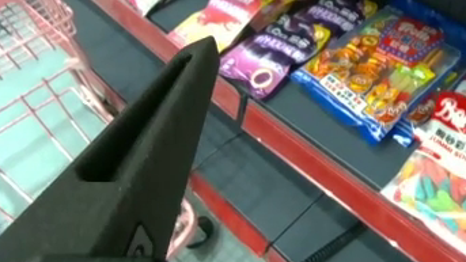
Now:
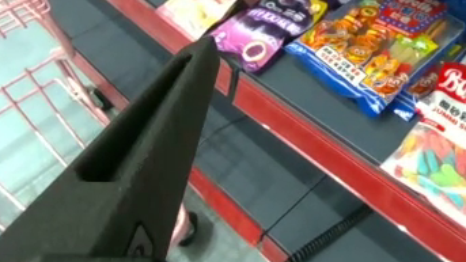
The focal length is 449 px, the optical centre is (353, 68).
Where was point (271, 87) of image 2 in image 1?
[277, 113]
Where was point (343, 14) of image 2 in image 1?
[345, 42]
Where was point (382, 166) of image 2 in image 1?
[382, 191]
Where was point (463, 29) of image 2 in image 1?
[459, 57]
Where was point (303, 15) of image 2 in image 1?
[307, 42]
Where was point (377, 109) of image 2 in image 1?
[377, 136]
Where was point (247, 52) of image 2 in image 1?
[255, 79]
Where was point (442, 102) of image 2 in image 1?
[438, 131]
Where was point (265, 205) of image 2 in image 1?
[270, 217]
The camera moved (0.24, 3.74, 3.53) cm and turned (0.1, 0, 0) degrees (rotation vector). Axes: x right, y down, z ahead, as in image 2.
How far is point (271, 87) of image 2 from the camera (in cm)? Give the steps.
In image 1: (277, 113)
Lens distortion: small
Corrected for the turn = (277, 113) rotated by (-0.1, 0, 0) degrees = (277, 114)
Disparity in y = 114 - 87 = 27 px
Pixels from centre = 114 - 68 = 46 px
Depth = (focal length * move down - pixels from centre * move ahead) / disparity = (449 * 3.74 - 46 * 3.53) / 27 = (1679.26 - 162.38) / 27 = 1516.88 / 27 = 56.2 cm
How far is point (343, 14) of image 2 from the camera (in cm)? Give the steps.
In image 1: (345, 42)
Lens distortion: small
Corrected for the turn = (345, 42) rotated by (-0.1, 0, 0) degrees = (345, 43)
Disparity in y = 43 - 14 = 29 px
Pixels from centre = 43 - 68 = -25 px
Depth = (focal length * move down - pixels from centre * move ahead) / disparity = (449 * 3.74 - (-25) * 3.53) / 29 = (1679.26 - (-88.25)) / 29 = 1767.51 / 29 = 60.9 cm
